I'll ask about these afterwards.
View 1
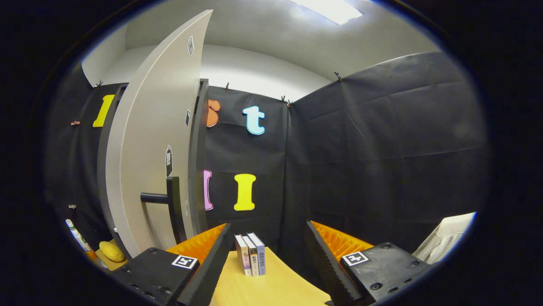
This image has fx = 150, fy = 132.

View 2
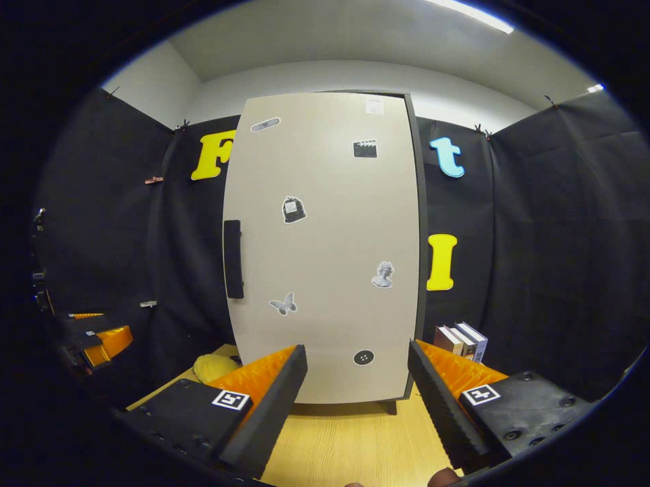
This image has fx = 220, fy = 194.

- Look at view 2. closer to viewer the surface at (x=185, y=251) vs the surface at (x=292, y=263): surface at (x=292, y=263)
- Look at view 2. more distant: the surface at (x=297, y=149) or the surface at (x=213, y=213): surface at (x=213, y=213)
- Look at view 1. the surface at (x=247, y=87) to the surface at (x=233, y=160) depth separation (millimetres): 213
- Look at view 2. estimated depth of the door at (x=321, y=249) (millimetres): 341
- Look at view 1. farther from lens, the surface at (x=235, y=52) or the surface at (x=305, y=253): surface at (x=235, y=52)
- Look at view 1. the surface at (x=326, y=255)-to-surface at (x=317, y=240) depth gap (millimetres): 24
